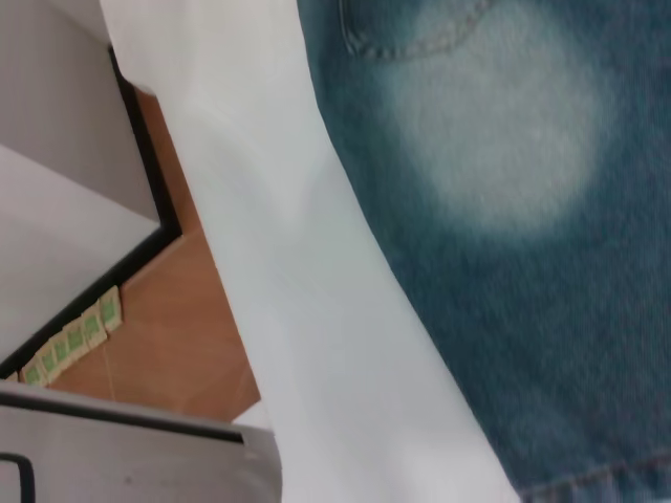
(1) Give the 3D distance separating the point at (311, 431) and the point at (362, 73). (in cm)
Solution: Looks like 20.6 centimeters.
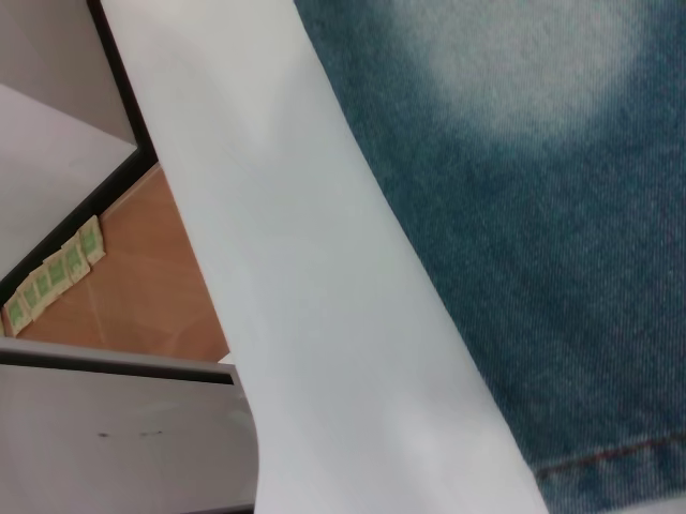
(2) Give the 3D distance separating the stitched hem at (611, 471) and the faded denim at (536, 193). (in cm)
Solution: Looks like 10.0 centimeters.
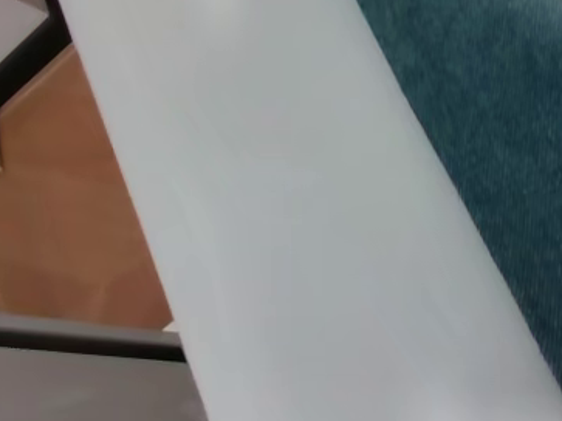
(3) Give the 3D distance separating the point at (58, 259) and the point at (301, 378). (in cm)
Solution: Looks like 117.1 centimeters.
